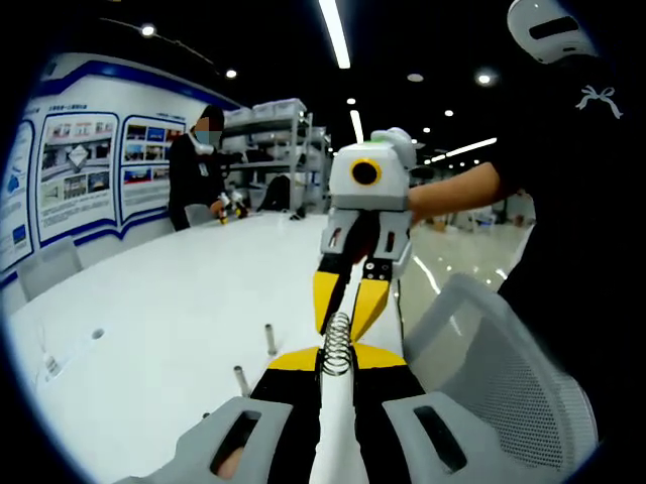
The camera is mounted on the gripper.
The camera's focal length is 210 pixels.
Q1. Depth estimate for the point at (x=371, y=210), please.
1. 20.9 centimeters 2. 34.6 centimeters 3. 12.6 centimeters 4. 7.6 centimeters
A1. 1

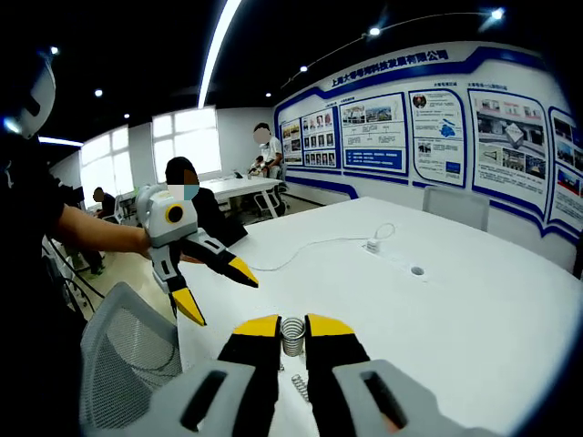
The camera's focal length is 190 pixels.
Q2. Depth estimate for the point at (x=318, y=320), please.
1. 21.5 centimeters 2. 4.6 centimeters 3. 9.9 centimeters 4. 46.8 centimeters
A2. 3

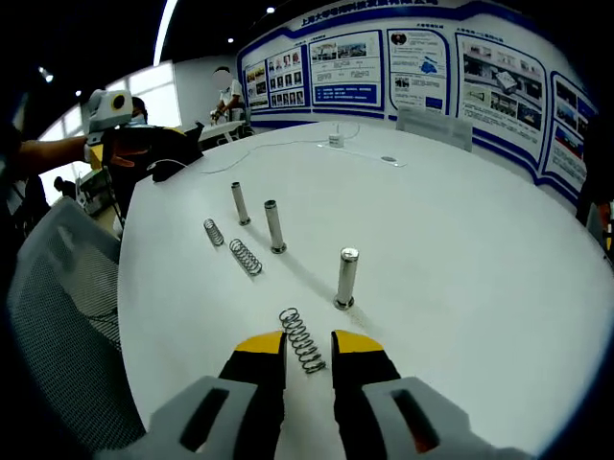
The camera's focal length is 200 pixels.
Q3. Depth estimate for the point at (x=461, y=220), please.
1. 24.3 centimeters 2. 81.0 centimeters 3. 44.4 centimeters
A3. 1

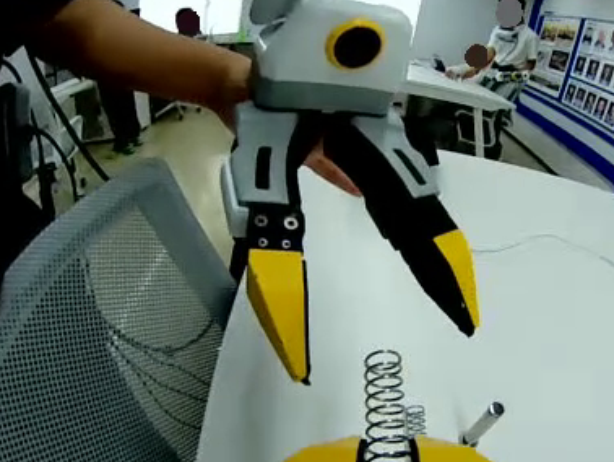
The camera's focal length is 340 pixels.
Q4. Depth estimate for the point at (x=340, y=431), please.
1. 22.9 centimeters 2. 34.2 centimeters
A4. 1

